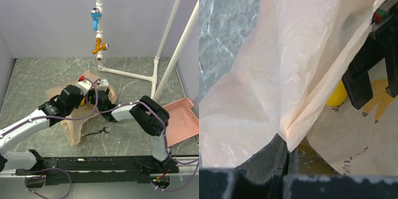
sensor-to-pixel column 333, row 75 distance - 134 mm
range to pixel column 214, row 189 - 33 mm
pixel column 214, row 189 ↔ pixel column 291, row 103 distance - 94 mm
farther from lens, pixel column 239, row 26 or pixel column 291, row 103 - pixel column 239, row 26
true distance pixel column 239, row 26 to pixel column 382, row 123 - 288 mm
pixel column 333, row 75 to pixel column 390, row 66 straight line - 74 mm
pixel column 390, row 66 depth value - 184 mm
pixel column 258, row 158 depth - 91 mm
